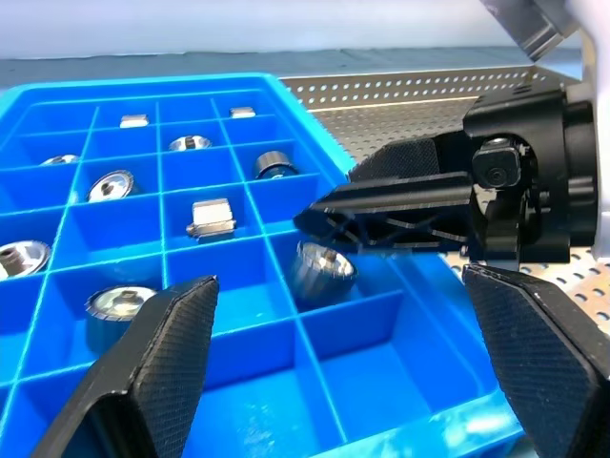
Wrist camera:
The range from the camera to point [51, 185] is 24 centimeters.
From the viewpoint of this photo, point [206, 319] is 9 centimeters away.
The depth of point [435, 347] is 15 centimeters.
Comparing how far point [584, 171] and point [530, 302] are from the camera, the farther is point [584, 171].
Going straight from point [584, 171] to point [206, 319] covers 11 centimeters.
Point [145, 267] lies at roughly 18 centimeters from the camera.
